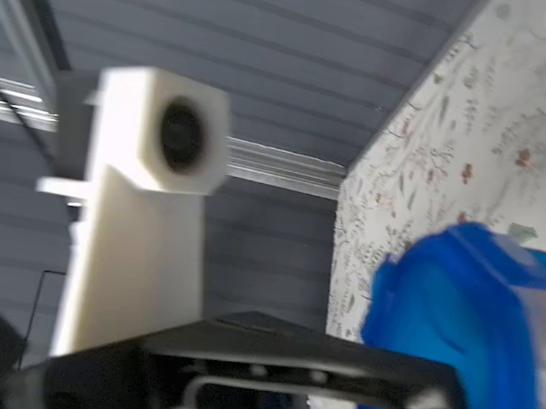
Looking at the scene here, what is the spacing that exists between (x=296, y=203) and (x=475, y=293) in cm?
75.6

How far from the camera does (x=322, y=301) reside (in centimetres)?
80.5

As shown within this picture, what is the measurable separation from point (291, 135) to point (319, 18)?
26.0 cm

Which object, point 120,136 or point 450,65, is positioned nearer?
point 120,136

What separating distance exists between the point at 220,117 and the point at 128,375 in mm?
77

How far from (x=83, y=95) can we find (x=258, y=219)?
0.688 meters

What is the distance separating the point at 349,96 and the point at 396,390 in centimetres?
60.4

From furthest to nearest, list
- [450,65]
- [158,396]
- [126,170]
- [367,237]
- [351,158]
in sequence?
[351,158], [367,237], [450,65], [126,170], [158,396]

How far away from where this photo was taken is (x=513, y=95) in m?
0.353

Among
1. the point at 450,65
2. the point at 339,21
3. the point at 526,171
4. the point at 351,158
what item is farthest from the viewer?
the point at 351,158

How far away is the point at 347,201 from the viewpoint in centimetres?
74.5

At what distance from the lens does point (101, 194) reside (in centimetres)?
14.5

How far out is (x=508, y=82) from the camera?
36.5 centimetres

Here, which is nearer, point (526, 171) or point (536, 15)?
point (526, 171)

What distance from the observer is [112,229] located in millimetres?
146

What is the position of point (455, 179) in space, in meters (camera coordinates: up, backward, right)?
(0.022, -0.417, 0.171)

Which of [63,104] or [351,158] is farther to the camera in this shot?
[351,158]

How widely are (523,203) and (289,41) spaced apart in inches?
14.77

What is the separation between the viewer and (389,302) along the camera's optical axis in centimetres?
14.5

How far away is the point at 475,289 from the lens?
10.6cm

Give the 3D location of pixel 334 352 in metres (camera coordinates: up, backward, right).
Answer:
(-0.033, -0.105, 0.015)

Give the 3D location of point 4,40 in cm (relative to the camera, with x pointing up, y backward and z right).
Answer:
(19.6, -71.7, -34.9)

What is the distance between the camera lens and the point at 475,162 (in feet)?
1.277
